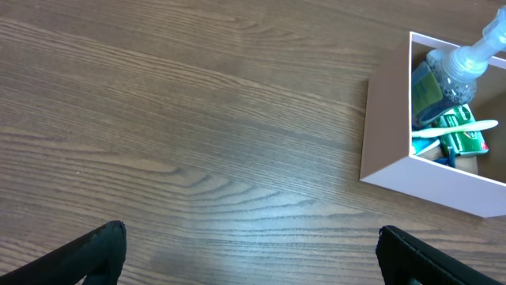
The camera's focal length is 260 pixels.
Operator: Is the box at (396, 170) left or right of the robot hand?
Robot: It's right for the box at (396, 170).
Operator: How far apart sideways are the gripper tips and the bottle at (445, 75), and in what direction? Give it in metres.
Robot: 0.232 m right, approximately.
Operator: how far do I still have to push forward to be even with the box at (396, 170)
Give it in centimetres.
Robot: Estimated 18.1 cm.
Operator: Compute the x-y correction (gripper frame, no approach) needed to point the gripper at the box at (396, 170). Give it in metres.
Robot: Shift 0.165 m right and 0.086 m down.
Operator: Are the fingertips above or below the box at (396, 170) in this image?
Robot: The fingertips appear below the box at (396, 170) in the image.
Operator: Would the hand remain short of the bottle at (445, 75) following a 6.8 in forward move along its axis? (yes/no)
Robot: yes
